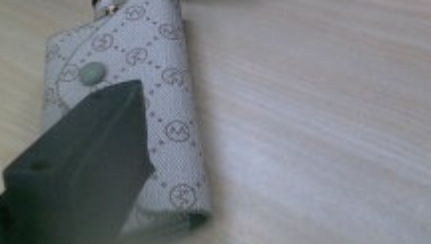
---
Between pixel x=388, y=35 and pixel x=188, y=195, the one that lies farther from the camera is pixel x=388, y=35.
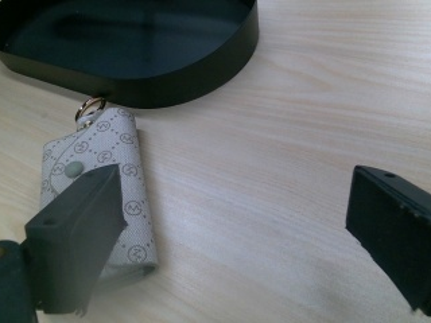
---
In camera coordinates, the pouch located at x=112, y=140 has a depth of 17.3 cm.
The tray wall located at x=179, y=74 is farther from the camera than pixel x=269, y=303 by 5.9 cm.
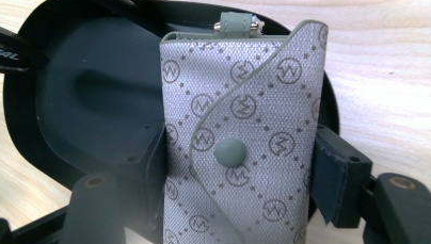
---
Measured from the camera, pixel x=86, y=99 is 21.6 cm away.
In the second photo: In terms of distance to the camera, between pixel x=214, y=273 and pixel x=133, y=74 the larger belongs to pixel x=133, y=74.
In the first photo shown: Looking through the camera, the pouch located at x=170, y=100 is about 16.3 cm away.
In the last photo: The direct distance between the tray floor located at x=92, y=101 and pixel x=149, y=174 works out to 17.5 cm.
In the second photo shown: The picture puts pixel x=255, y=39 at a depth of 22.4 cm.
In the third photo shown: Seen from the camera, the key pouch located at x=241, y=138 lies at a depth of 7.5 cm.
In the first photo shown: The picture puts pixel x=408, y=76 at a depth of 16.1 cm.
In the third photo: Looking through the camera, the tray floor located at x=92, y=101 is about 21.3 cm away.
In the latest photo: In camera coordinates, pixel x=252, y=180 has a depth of 7.7 cm.
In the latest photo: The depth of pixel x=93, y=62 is 21.4 cm.
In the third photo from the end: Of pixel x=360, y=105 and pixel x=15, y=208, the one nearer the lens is pixel x=15, y=208.
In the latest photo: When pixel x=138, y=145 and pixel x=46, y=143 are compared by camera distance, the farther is pixel x=46, y=143.
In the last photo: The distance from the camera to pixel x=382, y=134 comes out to 12.9 cm.
